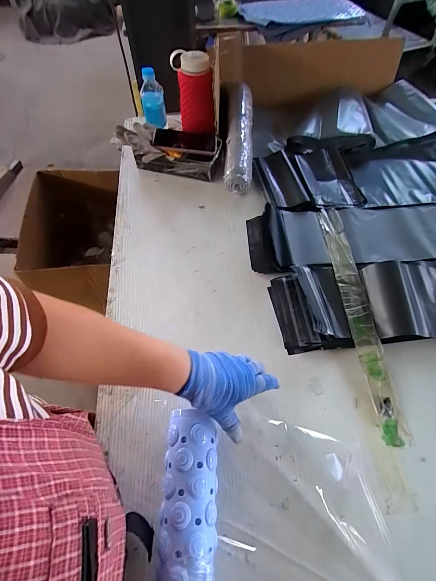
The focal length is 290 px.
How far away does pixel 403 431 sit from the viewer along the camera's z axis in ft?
1.46

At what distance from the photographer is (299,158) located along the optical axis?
0.73 metres

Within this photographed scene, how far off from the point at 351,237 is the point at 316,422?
15.00 inches

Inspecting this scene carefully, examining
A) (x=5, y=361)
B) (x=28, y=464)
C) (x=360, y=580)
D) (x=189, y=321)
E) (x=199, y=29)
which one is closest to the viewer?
(x=28, y=464)

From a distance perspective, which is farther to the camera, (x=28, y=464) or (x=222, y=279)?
(x=222, y=279)

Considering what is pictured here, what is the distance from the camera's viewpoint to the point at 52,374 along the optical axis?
0.33 m

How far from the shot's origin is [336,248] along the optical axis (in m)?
0.61

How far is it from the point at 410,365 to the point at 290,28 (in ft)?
3.22

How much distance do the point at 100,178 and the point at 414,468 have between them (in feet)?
4.01

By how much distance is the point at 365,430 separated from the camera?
0.45 meters

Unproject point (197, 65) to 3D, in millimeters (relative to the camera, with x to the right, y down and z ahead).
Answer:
(-44, -489, 633)

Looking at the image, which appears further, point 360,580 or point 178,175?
point 178,175

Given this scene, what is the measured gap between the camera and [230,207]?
694 millimetres

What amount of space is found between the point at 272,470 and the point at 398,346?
0.989 feet

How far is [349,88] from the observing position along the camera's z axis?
78.1 cm

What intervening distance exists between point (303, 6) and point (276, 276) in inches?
38.27

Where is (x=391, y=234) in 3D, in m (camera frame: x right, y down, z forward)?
(0.363, -0.116, 0.609)

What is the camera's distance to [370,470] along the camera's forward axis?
0.42 metres

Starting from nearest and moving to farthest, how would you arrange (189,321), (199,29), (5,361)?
(5,361) < (189,321) < (199,29)

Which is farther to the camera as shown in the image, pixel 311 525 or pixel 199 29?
pixel 199 29

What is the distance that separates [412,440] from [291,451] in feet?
0.60

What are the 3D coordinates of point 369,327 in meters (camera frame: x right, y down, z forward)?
(0.270, 0.067, 0.521)

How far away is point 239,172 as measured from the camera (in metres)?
0.67
